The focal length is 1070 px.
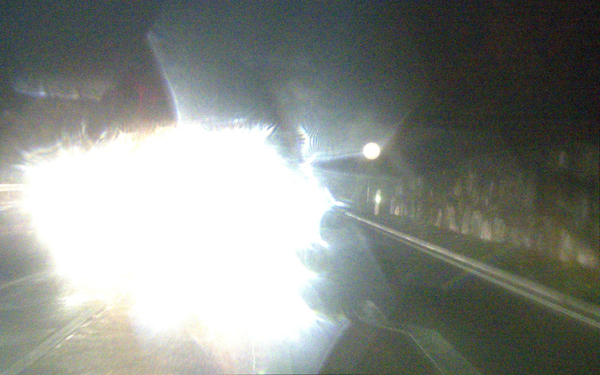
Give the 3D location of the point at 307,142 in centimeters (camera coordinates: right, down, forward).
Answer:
(38, -154, 4056)

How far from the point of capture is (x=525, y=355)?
31.2 feet

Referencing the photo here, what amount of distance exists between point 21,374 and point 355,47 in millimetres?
32853

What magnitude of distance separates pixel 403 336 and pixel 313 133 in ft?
98.8

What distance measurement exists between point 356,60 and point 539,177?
2197 cm

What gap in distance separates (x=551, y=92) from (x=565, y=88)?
0.42 metres

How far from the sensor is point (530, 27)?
2854 cm

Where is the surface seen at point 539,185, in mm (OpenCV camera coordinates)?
(4234, 26, 18761)

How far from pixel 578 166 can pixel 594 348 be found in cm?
734

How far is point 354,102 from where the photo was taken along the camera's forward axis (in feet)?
132

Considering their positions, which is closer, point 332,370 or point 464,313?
point 332,370

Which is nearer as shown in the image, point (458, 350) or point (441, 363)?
point (441, 363)

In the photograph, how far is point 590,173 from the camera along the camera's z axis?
54.1 feet

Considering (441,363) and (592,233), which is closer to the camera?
(441,363)

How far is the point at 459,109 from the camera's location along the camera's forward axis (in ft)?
139

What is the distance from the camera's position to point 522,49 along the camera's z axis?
3059cm

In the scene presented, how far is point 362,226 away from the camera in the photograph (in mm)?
40492

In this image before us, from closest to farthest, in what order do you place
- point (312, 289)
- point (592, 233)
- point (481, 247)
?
point (312, 289) < point (592, 233) < point (481, 247)

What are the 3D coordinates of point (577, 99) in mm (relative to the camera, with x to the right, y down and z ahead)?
(8364, -2518, 32083)

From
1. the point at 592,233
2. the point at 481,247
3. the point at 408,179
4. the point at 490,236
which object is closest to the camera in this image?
the point at 592,233

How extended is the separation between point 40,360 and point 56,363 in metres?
0.14

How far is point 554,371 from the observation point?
29.4 ft

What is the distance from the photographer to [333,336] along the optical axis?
1050 centimetres
